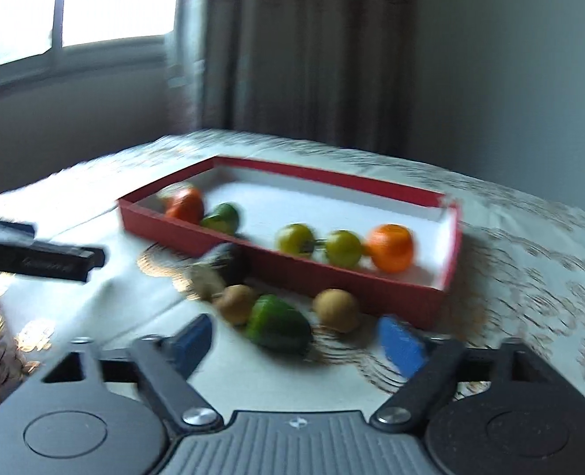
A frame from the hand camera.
(1) How far does the camera sit from the green fruit seen at (278, 322)?
(1) 19 centimetres
(2) 9 centimetres
Solution: 1
(2) Is the distance from the camera to the spot at pixel (201, 280) smaller than the distance from the camera to the spot at pixel (73, 13)?
(1) Yes
(2) No
Solution: 1
(3) Checking: how far is the spot at pixel (152, 126) from my camera right now?
(1) 91 centimetres
(2) 64 centimetres
Solution: 1
(4) Depth to the spot at pixel (405, 88), please.
(1) 117 centimetres
(2) 67 centimetres
Solution: 1
(5) The spot at pixel (141, 269) — depth?
(1) 214 centimetres
(2) 26 centimetres
(3) 106 centimetres
(4) 53 centimetres
Solution: 2
(6) Order the spot at pixel (558, 112) and the spot at pixel (322, 189) by distance to the camera: which is closest?
(1) the spot at pixel (558, 112)
(2) the spot at pixel (322, 189)
Solution: 2
